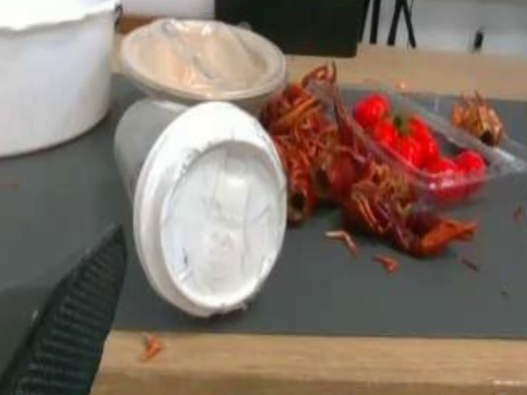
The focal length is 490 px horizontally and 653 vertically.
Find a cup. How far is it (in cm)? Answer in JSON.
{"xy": [200, 210], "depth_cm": 24.5}
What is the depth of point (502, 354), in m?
0.264
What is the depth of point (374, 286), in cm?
30.5
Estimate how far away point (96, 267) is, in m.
0.100
